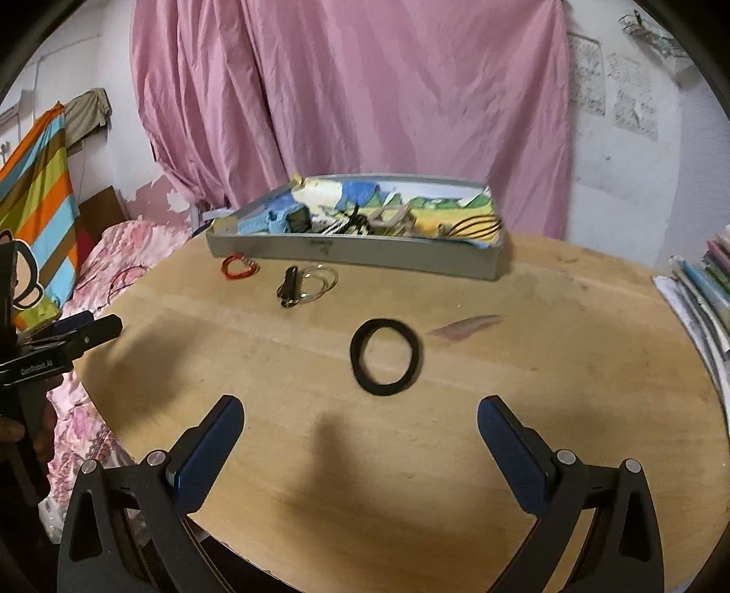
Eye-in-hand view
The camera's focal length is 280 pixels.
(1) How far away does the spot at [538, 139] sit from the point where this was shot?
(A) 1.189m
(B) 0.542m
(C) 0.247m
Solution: B
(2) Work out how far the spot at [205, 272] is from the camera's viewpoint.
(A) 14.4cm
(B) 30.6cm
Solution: B
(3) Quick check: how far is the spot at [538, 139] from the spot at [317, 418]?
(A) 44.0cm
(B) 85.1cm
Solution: B
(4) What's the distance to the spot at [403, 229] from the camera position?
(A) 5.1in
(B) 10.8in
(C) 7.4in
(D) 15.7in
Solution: B
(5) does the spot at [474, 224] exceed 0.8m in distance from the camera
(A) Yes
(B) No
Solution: B
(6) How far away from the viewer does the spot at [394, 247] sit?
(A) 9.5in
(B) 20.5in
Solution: A
